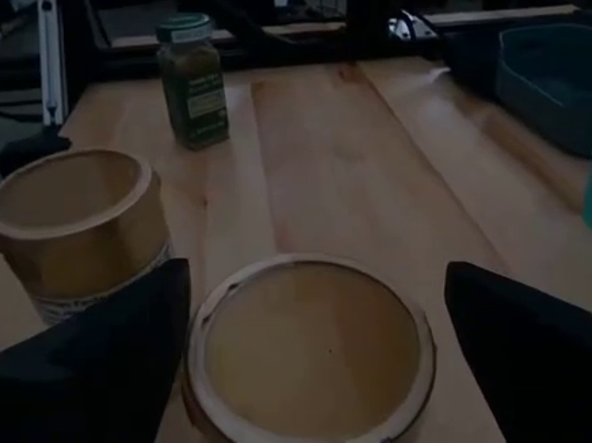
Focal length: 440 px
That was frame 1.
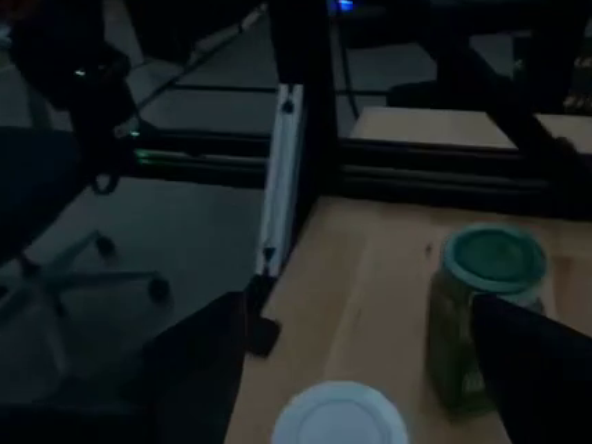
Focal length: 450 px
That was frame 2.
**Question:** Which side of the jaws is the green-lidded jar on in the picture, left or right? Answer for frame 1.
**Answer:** left

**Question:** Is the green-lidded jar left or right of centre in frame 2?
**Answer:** right

